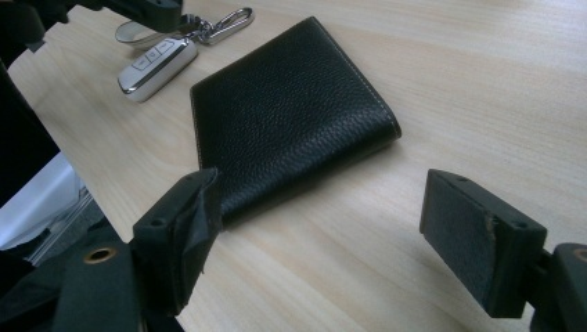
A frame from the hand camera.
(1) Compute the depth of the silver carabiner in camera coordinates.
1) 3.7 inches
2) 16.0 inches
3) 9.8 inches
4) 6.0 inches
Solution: 3) 9.8 inches
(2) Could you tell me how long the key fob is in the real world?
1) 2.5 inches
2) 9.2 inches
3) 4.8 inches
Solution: 1) 2.5 inches
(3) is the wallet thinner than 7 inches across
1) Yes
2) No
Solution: 1) Yes
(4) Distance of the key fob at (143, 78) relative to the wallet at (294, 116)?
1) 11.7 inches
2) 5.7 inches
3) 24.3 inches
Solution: 2) 5.7 inches
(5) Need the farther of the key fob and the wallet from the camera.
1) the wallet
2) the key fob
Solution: 2) the key fob
